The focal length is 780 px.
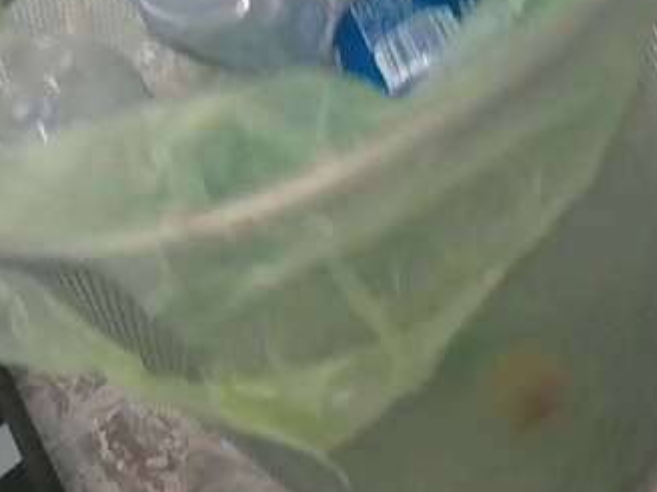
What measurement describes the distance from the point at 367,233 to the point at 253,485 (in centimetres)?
33.3

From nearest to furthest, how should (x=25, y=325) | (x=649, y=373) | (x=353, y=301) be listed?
(x=353, y=301) < (x=25, y=325) < (x=649, y=373)

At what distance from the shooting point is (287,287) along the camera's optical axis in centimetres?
17.2

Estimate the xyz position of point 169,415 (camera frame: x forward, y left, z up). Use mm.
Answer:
(525, 106, -113)

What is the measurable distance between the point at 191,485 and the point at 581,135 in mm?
374

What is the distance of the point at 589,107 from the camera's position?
0.17 meters

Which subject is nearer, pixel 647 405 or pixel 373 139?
pixel 373 139

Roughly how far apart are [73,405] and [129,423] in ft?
0.20

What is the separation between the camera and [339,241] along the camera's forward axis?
16.4 centimetres

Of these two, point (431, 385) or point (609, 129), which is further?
point (431, 385)

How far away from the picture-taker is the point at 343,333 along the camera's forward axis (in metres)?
0.19

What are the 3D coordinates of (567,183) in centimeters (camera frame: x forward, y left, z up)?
(18.2, -5.7, 1.5)

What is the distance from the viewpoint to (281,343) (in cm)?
18.7

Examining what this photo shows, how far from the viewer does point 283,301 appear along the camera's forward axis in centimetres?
17.5

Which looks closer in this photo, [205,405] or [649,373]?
[205,405]

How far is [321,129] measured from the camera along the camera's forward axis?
15.8cm

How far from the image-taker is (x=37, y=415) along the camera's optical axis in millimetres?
576

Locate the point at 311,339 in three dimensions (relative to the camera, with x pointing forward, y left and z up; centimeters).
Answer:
(18.6, 0.4, -2.2)

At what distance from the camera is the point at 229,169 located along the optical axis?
157mm

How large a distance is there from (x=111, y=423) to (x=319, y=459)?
1.079ft

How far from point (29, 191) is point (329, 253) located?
2.58 inches

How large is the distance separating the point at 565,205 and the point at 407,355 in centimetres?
5.5

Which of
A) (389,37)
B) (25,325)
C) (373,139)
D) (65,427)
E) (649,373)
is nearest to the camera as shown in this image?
(373,139)
